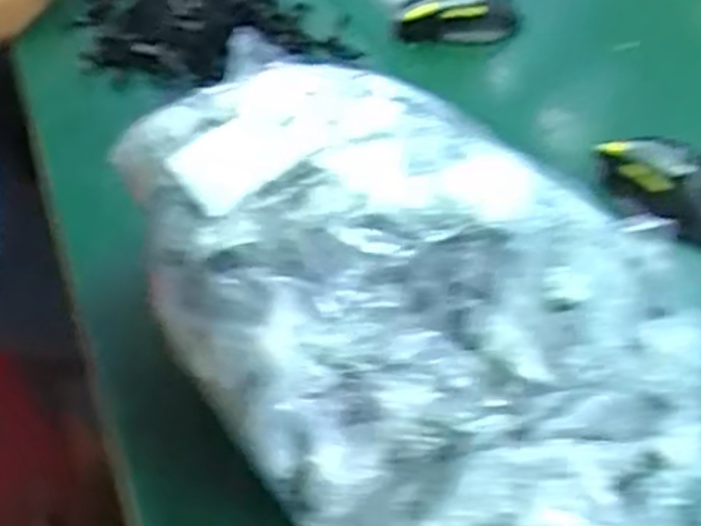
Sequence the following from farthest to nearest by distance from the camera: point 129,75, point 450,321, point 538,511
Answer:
point 129,75, point 450,321, point 538,511

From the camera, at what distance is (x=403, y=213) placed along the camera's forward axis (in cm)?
42.0

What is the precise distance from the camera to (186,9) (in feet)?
2.865

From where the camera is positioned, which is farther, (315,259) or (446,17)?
(446,17)

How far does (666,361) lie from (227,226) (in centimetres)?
21.2

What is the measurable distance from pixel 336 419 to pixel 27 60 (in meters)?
0.591

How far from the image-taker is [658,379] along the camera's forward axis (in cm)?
44.4

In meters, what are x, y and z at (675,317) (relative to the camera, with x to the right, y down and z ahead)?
(0.153, 0.026, 0.459)

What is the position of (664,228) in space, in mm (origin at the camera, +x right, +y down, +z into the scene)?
(137, -15, 428)

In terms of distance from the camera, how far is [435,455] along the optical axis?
420mm

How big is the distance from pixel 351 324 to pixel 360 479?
0.070 meters

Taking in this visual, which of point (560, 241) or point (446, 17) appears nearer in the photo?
point (560, 241)

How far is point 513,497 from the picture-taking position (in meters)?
0.392

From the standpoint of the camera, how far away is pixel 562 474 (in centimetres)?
39.6

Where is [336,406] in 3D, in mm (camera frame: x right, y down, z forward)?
(-6, 63, 421)

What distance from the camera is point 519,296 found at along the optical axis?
1.449ft

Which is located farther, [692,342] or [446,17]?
[446,17]

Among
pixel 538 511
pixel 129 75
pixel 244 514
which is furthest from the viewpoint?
pixel 129 75

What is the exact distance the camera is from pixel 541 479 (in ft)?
1.301

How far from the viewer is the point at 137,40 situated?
2.734ft

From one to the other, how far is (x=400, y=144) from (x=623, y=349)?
138 mm
